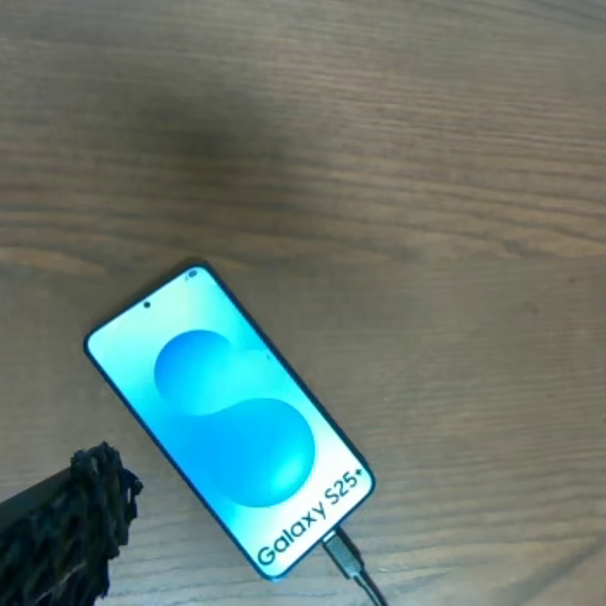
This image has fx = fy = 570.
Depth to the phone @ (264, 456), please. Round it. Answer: 29 centimetres.
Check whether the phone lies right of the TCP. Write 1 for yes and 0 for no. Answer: 0
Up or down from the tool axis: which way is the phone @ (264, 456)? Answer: Down.
